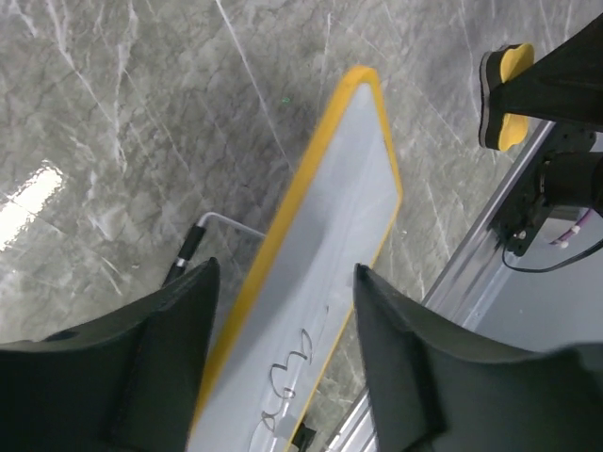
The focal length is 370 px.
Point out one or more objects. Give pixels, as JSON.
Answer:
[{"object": "whiteboard", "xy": [320, 283]}]

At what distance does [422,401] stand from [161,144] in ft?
0.794

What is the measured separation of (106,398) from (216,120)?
23.4 centimetres

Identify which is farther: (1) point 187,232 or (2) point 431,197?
(2) point 431,197

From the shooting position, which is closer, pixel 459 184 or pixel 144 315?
pixel 144 315

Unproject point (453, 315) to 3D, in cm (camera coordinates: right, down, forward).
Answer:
(17.5, 10.0, 41.8)

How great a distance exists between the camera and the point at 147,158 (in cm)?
25.3

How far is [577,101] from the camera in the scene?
22.7 cm

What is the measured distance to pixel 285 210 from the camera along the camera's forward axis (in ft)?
0.454

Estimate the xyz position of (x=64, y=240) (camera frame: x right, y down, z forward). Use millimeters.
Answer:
(-154, 8, 239)

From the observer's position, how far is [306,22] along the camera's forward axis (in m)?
0.288

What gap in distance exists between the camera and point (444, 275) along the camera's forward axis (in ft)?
1.316

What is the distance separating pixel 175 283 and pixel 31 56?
19.7 centimetres

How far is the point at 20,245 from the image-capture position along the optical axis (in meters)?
0.229

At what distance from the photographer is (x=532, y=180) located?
427 mm

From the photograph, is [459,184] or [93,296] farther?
[459,184]

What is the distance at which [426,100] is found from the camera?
353 millimetres

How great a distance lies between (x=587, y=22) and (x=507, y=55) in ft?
1.029
